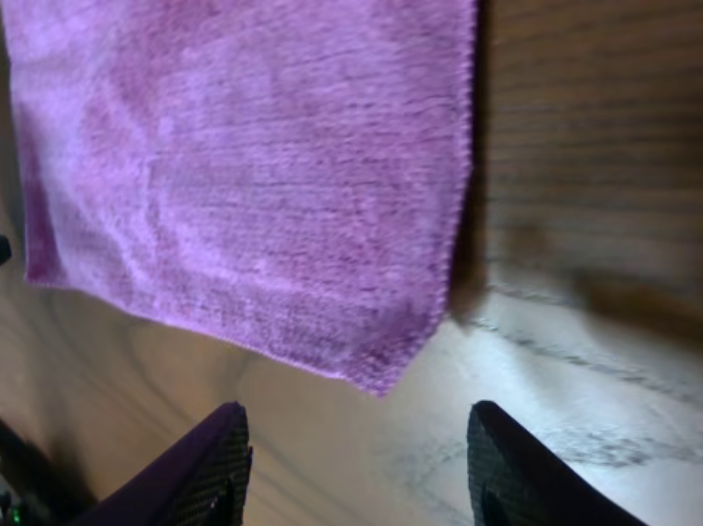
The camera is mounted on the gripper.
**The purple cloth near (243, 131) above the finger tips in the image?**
yes

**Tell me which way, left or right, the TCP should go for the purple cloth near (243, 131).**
left

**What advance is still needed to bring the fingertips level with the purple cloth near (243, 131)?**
around 10.2 cm

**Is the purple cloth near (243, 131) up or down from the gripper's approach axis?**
up

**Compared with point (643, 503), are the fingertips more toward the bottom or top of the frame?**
top

